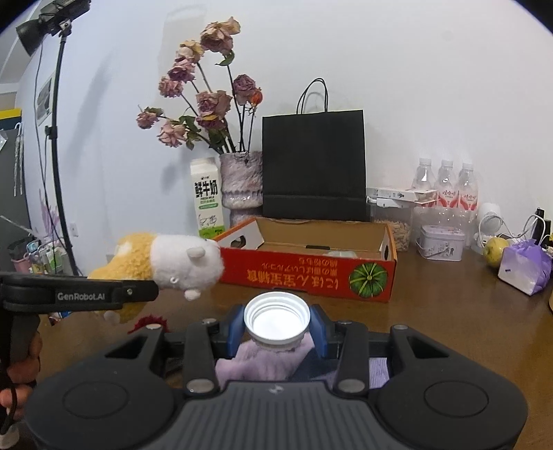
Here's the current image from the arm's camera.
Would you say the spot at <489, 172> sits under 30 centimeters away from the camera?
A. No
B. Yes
A.
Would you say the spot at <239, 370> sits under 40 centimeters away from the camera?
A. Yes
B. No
A.
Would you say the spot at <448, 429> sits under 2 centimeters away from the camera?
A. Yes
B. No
B.
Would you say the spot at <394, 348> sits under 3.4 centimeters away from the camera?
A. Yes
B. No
B.
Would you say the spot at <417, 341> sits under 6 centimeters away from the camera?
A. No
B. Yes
A.
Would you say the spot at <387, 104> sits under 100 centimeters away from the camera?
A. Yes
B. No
A.
